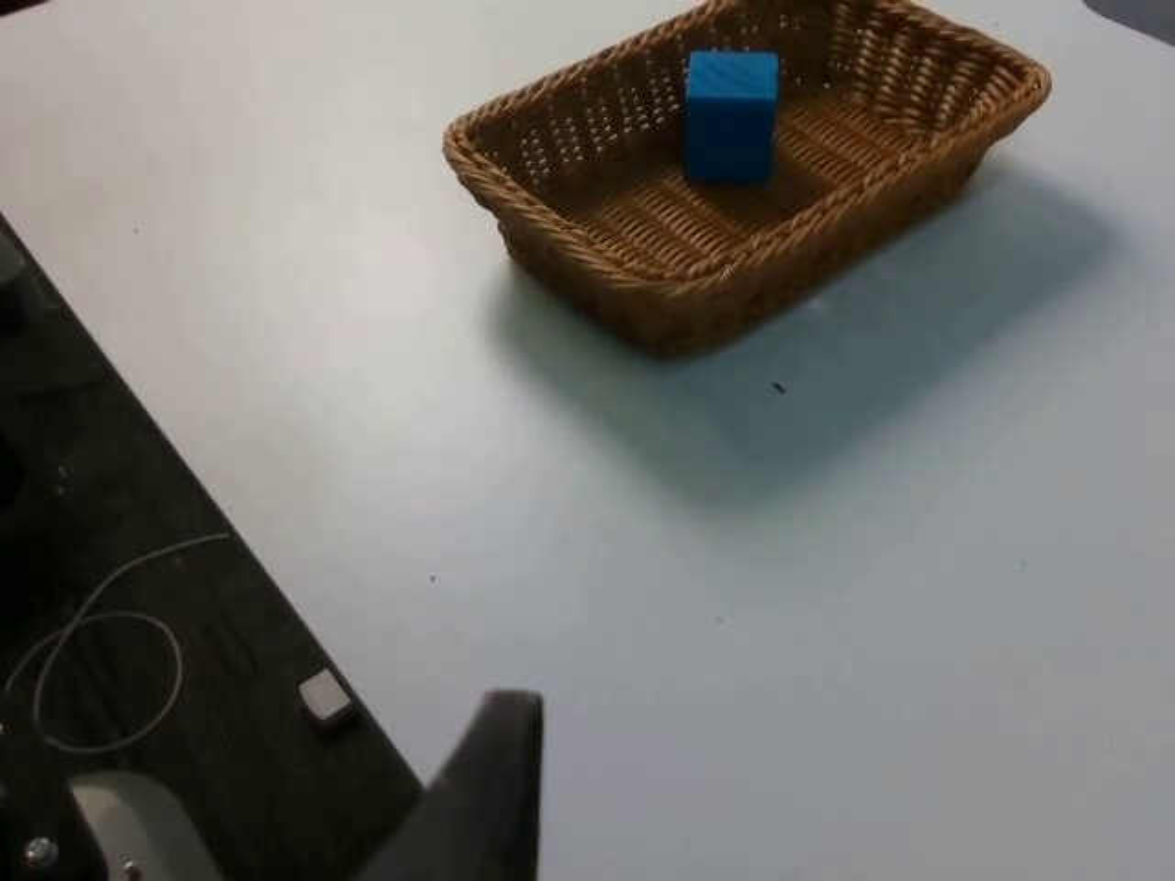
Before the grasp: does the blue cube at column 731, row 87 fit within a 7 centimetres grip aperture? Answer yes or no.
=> Yes.
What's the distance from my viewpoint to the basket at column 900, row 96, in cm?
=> Approximately 67.8 centimetres.
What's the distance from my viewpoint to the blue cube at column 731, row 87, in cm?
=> Approximately 61.2 centimetres.
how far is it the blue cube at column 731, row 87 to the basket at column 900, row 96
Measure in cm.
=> Approximately 12.9 centimetres.
